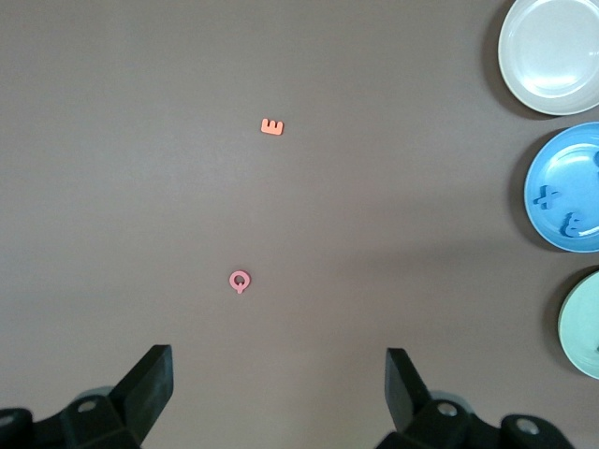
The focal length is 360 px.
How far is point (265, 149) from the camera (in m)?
0.57
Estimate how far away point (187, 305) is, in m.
0.61
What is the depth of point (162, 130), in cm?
57.2
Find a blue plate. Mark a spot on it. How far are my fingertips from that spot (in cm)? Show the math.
Where the fingertips would meet: pixel (279, 365), depth ≈ 16.4 cm
Blue plate: pixel (562, 180), depth ≈ 56.1 cm
Ahead = object depth - fingertip depth = 56.1 - 16.4 = 39.7 cm
Right of the fingertips ≈ 41.7 cm
Down from the fingertips ≈ -13.8 cm
Straight-line distance = sqrt(ahead^2 + right^2 + down^2) = sqrt(39.7^2 + 41.7^2 + (-13.8)^2) = 59.2 cm
